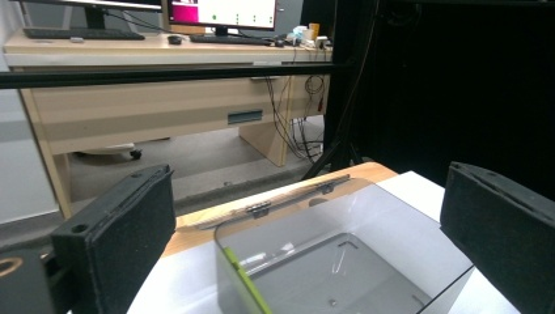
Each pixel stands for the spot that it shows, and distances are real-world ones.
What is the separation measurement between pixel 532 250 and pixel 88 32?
1.664 metres

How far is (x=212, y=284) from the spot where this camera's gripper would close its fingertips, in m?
0.282

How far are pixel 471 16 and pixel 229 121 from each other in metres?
1.168

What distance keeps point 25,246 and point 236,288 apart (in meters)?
1.358

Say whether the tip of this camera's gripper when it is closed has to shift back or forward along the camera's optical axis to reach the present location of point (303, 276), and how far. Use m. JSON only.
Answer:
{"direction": "forward", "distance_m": 0.246}

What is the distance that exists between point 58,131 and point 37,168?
0.544 feet

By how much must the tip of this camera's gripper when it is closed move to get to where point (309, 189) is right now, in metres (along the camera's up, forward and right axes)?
(-0.034, 0.256, 0.031)

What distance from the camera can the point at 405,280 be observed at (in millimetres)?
365

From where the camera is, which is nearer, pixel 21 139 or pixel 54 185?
pixel 21 139

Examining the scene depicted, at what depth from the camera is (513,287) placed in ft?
0.233

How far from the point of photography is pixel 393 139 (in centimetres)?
156.4

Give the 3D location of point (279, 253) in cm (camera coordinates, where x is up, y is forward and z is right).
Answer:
(-13.0, 38.4, 0.2)

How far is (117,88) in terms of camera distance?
1.186 meters

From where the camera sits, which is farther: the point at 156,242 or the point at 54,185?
the point at 54,185

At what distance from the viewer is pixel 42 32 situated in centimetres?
115.9

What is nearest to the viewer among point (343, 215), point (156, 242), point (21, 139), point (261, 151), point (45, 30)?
point (156, 242)

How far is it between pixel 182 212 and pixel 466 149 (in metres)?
1.350

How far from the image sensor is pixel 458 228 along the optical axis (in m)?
0.089

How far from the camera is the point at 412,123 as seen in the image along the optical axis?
1439mm

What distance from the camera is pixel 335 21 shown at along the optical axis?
4.203 feet

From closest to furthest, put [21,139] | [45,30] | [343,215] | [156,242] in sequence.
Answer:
[156,242] → [343,215] → [21,139] → [45,30]

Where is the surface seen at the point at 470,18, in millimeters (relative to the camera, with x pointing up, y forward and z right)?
(538, 1097, 750)

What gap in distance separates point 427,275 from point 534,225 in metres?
0.333

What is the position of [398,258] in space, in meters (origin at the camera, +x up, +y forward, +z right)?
(-0.135, 0.377, 0.160)

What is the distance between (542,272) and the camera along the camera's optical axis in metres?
0.064

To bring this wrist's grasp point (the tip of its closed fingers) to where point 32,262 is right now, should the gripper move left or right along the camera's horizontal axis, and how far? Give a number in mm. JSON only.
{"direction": "left", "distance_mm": 55}

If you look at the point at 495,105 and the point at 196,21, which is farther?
the point at 196,21
